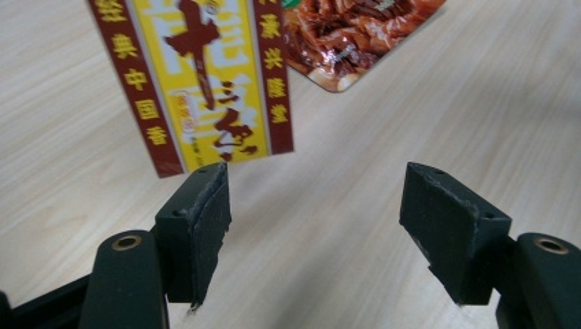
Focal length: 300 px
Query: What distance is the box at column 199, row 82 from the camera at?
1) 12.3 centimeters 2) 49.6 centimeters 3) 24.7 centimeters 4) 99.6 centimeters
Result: 1
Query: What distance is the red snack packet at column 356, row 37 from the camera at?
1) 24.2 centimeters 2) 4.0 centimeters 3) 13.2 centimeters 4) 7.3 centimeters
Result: 1
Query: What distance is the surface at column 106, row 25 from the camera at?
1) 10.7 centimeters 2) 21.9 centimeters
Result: 1
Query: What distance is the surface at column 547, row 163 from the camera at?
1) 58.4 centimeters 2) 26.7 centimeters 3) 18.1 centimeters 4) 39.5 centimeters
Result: 3
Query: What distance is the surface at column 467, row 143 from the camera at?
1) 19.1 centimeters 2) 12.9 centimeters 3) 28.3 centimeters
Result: 1
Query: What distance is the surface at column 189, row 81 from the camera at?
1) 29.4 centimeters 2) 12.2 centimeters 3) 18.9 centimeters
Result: 2
